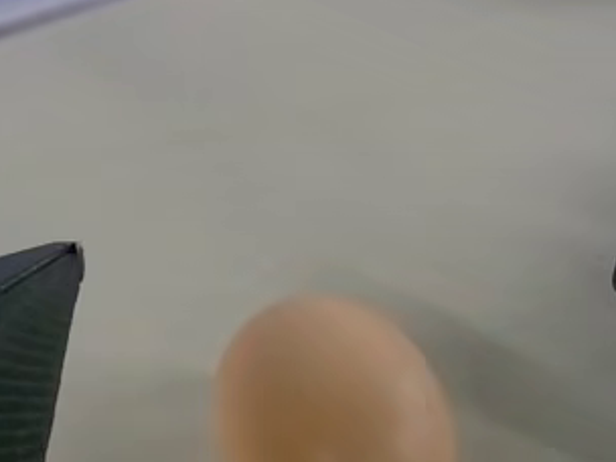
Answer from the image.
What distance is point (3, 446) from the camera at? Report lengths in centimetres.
Around 7.3 cm.

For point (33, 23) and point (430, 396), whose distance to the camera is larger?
I'd go with point (33, 23).

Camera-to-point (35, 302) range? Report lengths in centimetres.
Looks like 8.4 cm.

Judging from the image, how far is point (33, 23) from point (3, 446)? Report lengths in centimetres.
Around 29.4 cm.

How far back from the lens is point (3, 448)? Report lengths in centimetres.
Looks like 7.3 cm.

